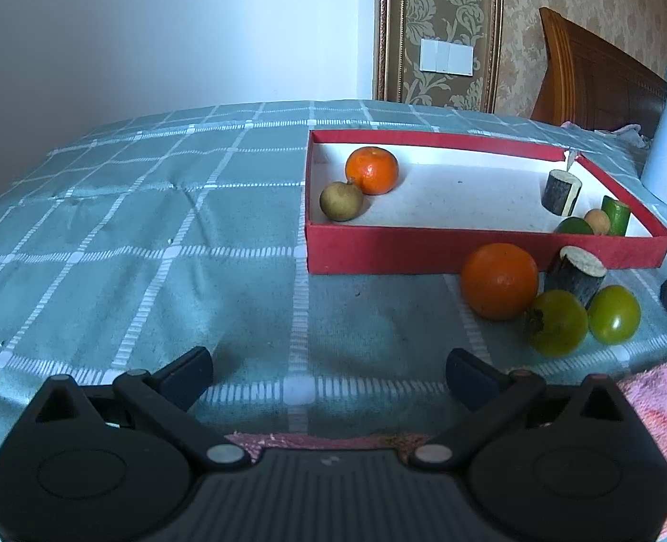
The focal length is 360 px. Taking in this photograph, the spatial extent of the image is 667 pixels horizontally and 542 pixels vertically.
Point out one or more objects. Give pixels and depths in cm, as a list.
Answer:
- red tray [403, 251]: 19.6 cm
- brown round fruit [341, 201]: 23.9 cm
- wooden headboard [592, 79]: 90.2 cm

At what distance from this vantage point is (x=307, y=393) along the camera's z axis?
14.4 centimetres

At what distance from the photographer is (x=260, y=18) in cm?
69.8

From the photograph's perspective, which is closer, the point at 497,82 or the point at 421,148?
the point at 421,148

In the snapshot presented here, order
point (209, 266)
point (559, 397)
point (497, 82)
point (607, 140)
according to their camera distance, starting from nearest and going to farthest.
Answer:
point (559, 397)
point (209, 266)
point (607, 140)
point (497, 82)

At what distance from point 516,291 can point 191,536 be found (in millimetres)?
169

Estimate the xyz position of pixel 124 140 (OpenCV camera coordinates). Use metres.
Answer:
(-0.327, -0.204, 0.460)

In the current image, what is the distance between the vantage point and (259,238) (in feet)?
0.79

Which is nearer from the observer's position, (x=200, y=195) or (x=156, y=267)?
(x=156, y=267)

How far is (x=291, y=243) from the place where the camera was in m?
0.24

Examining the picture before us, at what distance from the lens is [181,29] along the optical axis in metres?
0.66

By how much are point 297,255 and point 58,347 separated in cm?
16.0

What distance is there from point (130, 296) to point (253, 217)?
0.11 m

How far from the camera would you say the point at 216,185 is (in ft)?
1.03

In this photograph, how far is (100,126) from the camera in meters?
0.57

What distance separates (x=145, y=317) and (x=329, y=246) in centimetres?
11.1

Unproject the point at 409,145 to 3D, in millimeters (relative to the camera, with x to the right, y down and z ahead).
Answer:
(79, -129, 344)

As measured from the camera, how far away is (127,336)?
165mm
